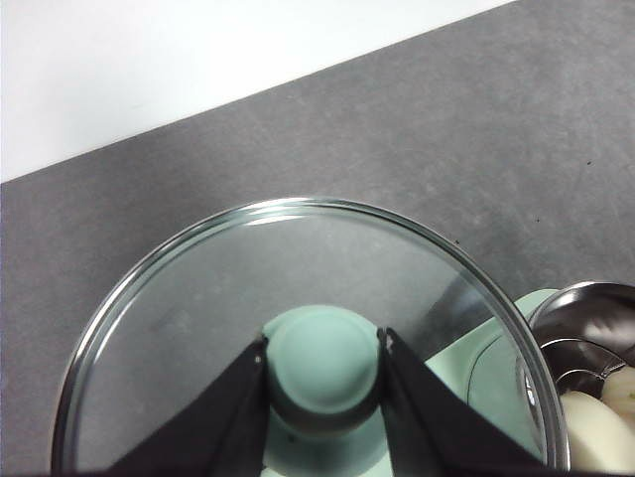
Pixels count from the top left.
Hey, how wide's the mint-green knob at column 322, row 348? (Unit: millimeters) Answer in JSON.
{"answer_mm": 26}
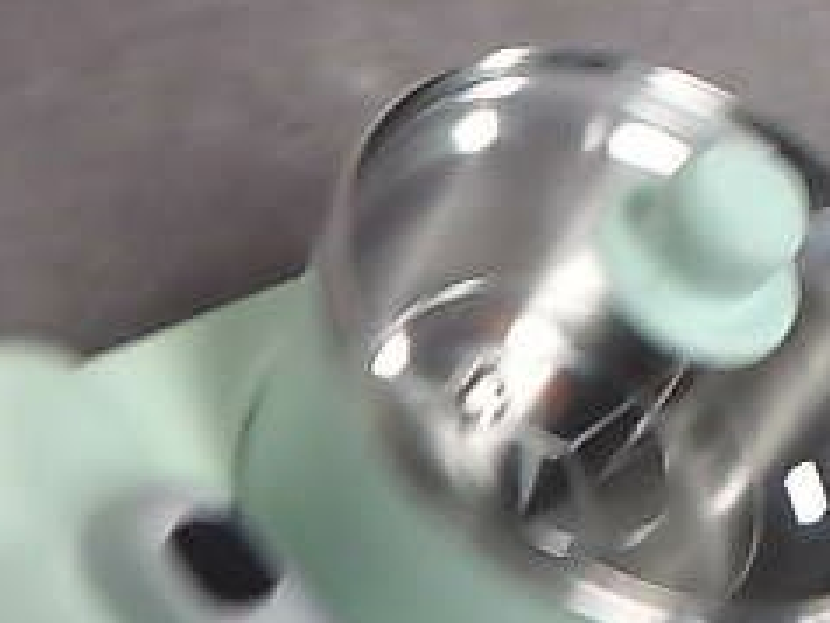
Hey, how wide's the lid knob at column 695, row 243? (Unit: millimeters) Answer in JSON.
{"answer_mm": 44}
